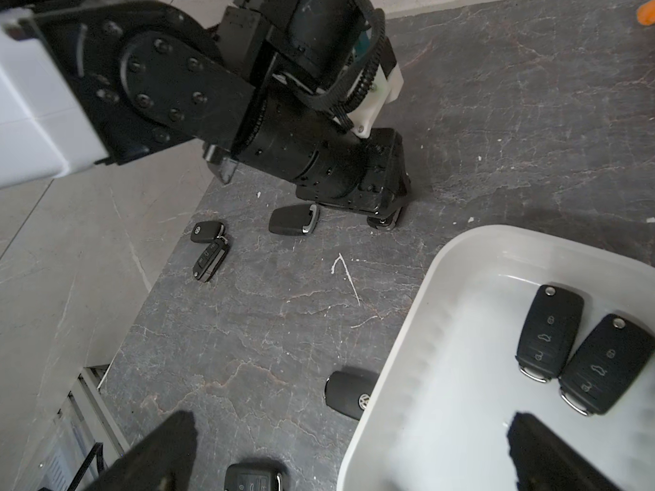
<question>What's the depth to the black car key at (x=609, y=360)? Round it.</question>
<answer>Approx. 22 centimeters</answer>
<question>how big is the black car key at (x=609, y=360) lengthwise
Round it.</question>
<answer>Approx. 7 centimeters</answer>
